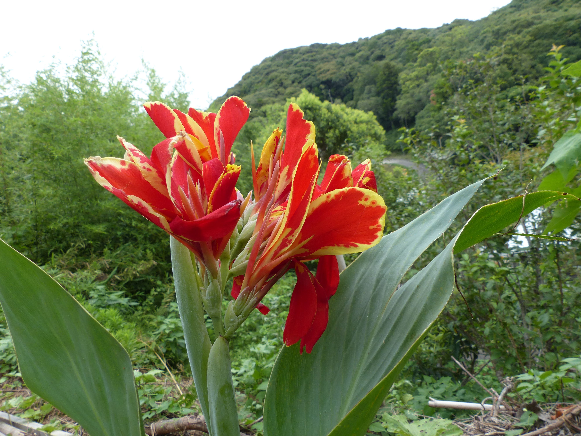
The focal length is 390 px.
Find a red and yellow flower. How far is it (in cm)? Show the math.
Pixel: (307, 225)
Edges: (292, 344), (312, 124)
Size in pixels = sqrt((312 - 292)^2 + (344 - 124)^2) = 221 px
Real size: about 13.7 cm
Distance from the camera = focal length * real size / size in pixels = 390 * 13.7 / 221 = 24.2 cm
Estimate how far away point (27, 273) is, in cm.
23.1
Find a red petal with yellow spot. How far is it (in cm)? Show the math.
Pixel: (296, 203)
Edges: (263, 272), (315, 145)
Size in pixels = sqrt((315 - 263)^2 + (272 - 145)^2) = 137 px
Real size: about 7.7 cm
Distance from the camera = focal length * real size / size in pixels = 390 * 7.7 / 137 = 21.9 cm
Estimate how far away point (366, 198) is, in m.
0.224
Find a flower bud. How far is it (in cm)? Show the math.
Pixel: (213, 299)
Edges: (213, 279), (213, 316)
Size in pixels = 316 - 279 = 37 px
Real size: about 2.3 cm
Distance from the camera = focal length * real size / size in pixels = 390 * 2.3 / 37 = 24.2 cm
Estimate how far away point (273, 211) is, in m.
0.257
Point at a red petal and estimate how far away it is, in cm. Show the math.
Pixel: (294, 143)
Edges: (278, 197), (300, 107)
Size in pixels = sqrt((300 - 278)^2 + (197 - 107)^2) = 93 px
Real size: about 5.9 cm
Distance from the camera = focal length * real size / size in pixels = 390 * 5.9 / 93 = 24.7 cm
